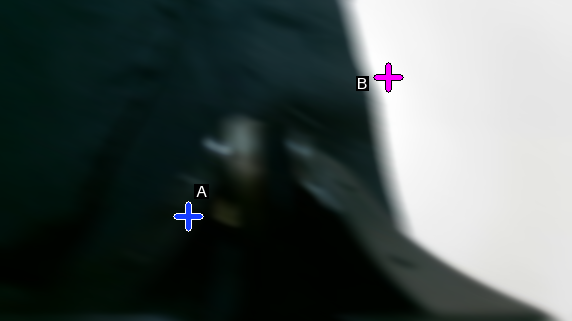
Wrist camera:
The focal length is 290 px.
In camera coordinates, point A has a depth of 7.2 cm.
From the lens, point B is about 16.1 cm away.
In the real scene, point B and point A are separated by 13.4 cm, point to point.
